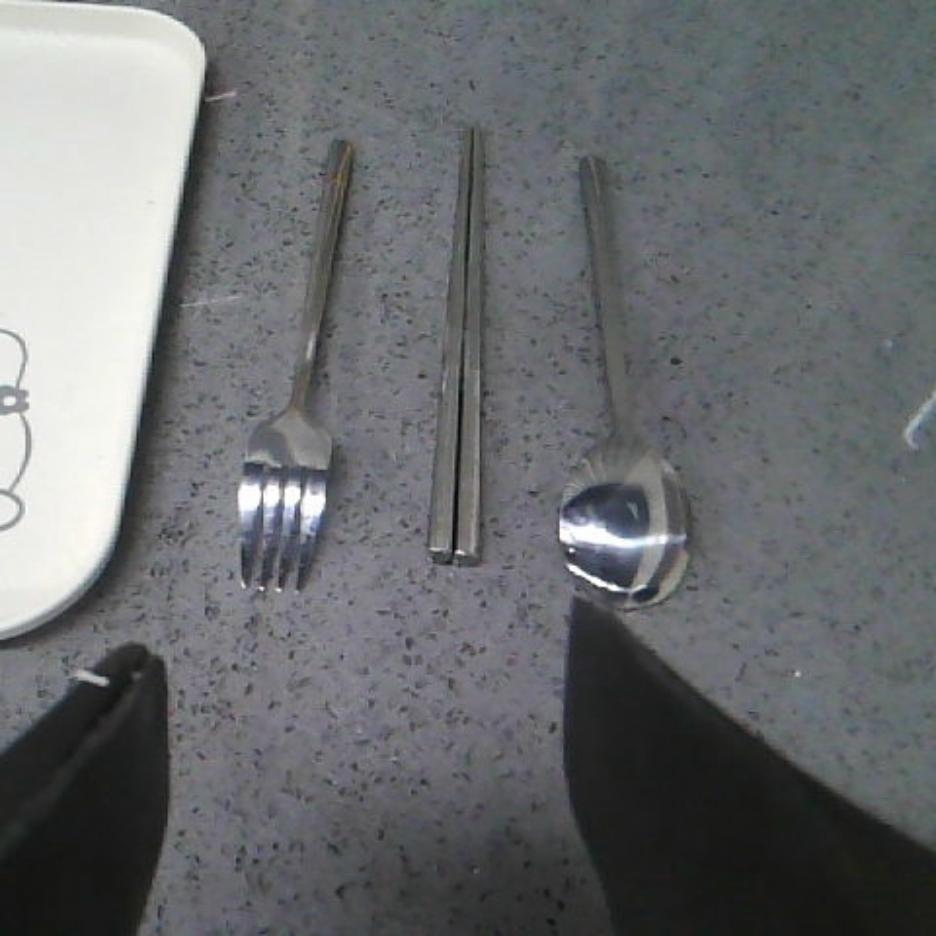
1. If a wipe transition reveals the image starting from the left edge, is the gripper revealed before or after the spoon at pixel (624,502)?
Before.
2. If the arm on the image's right takes whichever of the two is further right, which does it take, the spoon at pixel (624,502) or the fork at pixel (283,488)?
The spoon.
